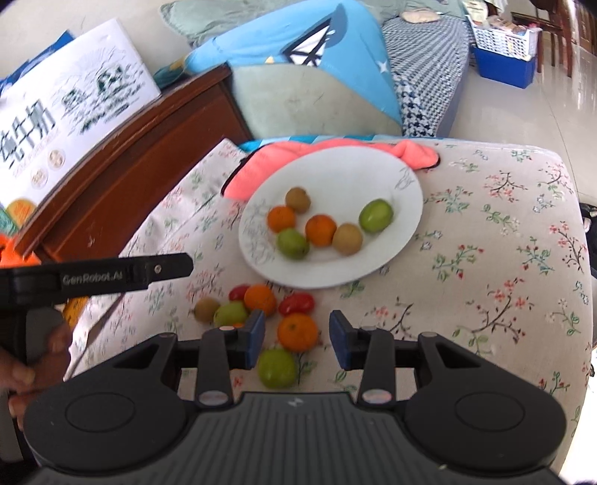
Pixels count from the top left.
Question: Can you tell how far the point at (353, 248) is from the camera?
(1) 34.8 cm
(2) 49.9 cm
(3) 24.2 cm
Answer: 3

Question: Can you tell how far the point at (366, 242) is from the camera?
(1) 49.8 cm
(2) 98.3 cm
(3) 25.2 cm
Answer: 3

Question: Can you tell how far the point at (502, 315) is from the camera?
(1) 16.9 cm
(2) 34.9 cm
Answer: 1

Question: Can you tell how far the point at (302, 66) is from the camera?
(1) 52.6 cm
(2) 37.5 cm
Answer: 2

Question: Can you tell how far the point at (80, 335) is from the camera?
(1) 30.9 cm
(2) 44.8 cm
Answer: 1

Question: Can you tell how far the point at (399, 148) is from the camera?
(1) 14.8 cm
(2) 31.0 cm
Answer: 2

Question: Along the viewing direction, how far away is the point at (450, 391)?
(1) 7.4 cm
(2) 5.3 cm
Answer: 2

